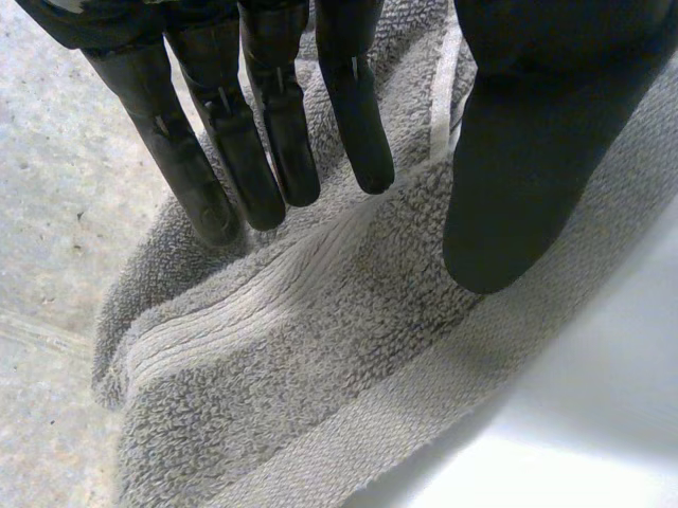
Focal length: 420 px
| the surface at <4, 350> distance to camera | 0.42 m |
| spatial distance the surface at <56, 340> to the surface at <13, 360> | 0.04 m |
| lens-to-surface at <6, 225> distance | 0.45 m |
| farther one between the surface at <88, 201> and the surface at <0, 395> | the surface at <88, 201> |
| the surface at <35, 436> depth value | 0.41 m |
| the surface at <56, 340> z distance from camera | 0.44 m |
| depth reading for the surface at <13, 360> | 0.42 m |
